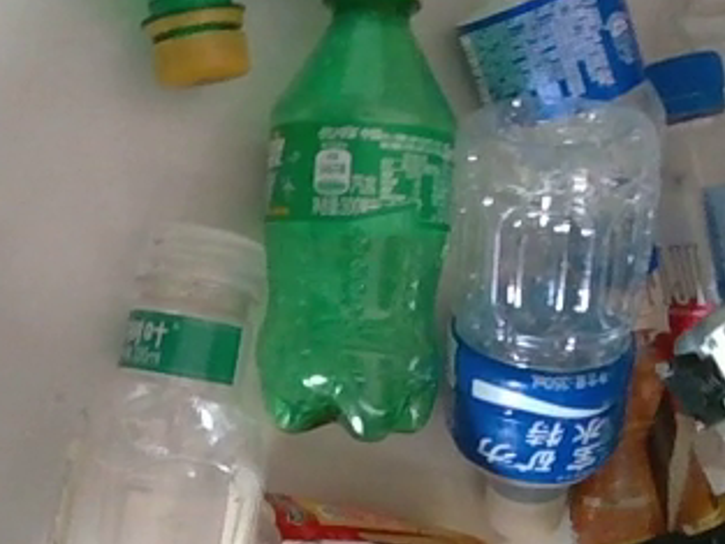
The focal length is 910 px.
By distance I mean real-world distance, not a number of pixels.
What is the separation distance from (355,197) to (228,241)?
0.04 metres

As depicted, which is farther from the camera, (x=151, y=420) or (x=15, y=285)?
(x=15, y=285)

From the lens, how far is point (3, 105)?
0.952 feet

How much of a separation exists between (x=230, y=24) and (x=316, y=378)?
0.364 feet

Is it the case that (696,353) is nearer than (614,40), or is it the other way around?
(696,353)

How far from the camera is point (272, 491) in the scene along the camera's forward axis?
12.95 inches

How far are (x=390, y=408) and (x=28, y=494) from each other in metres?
0.12

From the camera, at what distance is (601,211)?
275 mm

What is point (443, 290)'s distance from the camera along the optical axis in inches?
12.43

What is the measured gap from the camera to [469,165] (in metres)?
0.29

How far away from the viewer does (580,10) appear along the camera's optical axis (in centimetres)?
30.8

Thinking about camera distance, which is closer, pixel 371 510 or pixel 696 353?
pixel 696 353

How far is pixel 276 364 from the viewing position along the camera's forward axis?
0.935 feet

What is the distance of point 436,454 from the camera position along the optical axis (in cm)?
35.6

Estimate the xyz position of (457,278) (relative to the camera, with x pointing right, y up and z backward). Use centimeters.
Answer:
(3.1, -0.3, -30.1)

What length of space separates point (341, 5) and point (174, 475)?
159 mm

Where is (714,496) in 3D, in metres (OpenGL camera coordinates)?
(0.132, -0.085, -0.346)
